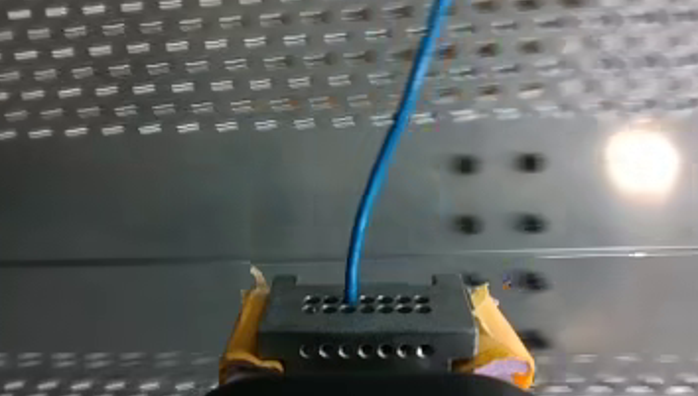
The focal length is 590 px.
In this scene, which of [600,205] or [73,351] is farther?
[73,351]

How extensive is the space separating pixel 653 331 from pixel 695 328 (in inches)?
0.77

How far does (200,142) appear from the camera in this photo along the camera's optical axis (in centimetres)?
30.5

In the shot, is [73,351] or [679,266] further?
[73,351]

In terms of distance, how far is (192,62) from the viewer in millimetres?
301

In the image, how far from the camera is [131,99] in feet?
1.004

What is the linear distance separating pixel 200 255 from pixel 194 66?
0.096m

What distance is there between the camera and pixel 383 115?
294 millimetres

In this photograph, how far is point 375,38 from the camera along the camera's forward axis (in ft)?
0.952

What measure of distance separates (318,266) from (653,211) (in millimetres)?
166

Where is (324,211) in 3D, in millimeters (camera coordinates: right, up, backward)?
(-13, -7, -302)

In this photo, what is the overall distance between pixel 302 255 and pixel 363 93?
87mm

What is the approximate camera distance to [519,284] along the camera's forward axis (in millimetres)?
296

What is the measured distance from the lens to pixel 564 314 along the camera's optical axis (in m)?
0.295

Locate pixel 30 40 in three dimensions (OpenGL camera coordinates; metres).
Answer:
(-0.161, 0.080, -0.308)

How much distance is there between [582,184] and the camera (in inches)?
11.32

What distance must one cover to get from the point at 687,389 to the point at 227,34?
289mm

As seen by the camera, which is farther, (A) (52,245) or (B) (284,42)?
(A) (52,245)

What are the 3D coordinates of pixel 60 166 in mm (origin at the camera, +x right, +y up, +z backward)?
(-151, 16, -314)

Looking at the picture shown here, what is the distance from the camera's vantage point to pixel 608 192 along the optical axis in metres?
0.287

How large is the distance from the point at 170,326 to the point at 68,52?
0.150m
